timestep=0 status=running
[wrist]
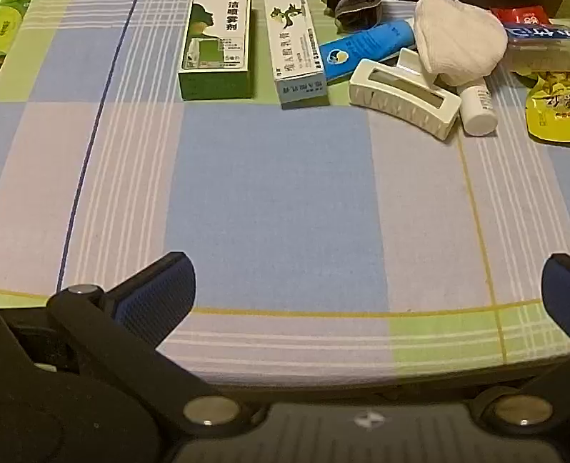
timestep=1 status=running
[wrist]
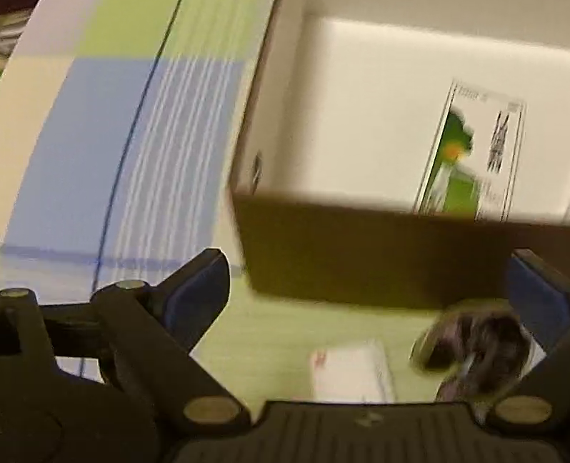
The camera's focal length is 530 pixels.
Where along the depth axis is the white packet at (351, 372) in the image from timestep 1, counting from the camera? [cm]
27 cm

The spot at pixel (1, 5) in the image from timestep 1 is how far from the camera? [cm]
84 cm

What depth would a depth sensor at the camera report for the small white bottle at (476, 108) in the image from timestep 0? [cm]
38 cm

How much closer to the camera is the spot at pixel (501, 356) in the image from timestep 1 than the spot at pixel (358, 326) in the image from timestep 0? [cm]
8 cm

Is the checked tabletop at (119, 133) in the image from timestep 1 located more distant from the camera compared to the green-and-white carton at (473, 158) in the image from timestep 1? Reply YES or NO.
YES

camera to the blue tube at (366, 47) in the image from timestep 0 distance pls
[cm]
43 cm

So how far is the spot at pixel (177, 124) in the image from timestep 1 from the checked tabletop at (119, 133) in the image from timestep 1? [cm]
4 cm

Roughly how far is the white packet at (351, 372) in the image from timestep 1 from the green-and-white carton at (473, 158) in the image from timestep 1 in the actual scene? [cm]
15 cm

